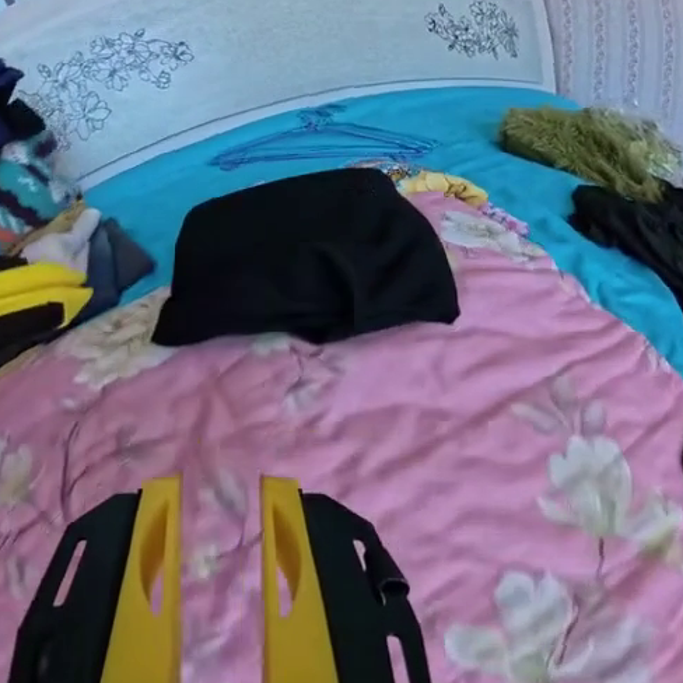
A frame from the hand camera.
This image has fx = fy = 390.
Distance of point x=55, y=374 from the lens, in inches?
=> 17.4in
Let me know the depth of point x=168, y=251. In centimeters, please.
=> 66.5cm
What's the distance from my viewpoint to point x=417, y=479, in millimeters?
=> 337mm
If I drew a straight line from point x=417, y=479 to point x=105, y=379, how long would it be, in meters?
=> 0.384m
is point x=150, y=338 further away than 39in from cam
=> no
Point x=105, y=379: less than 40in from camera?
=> yes
